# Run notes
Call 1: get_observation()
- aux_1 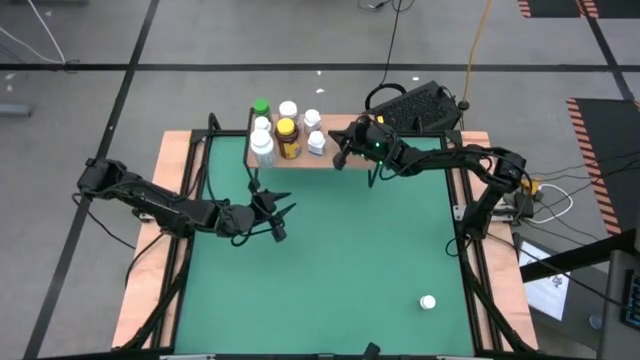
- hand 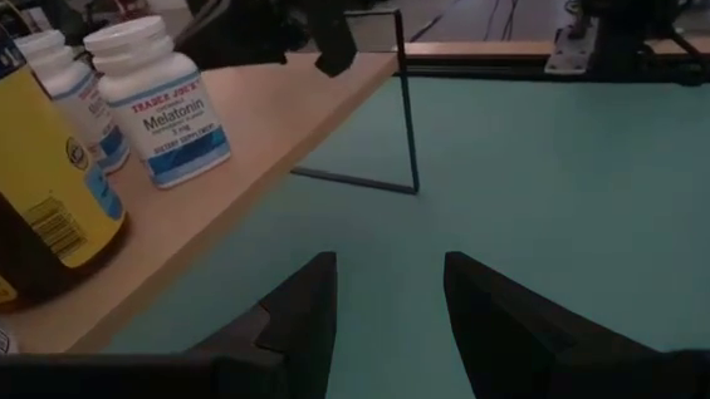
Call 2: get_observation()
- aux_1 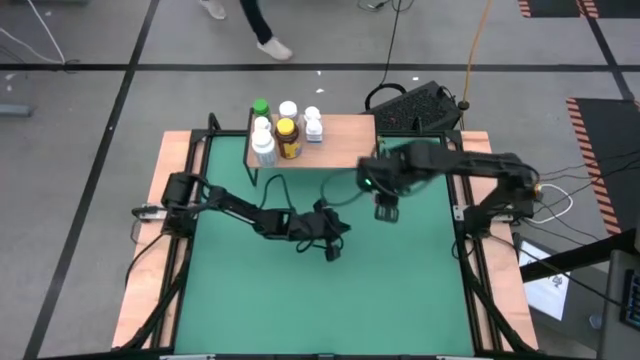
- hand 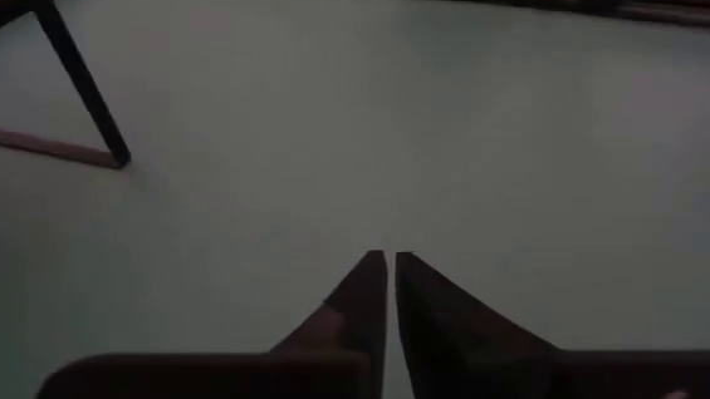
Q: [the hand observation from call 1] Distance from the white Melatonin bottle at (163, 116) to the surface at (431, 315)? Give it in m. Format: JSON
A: {"result_m": 0.235}
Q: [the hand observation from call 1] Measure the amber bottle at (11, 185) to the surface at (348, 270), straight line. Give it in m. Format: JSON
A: {"result_m": 0.265}
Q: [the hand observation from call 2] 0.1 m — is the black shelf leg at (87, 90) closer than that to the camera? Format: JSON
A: {"result": false}
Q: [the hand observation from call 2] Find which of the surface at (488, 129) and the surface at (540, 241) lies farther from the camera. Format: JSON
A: {"result": "surface at (488, 129)"}
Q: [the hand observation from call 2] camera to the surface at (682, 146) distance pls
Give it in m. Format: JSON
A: {"result_m": 0.262}
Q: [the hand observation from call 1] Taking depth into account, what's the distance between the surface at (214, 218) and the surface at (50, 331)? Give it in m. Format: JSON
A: {"result_m": 0.083}
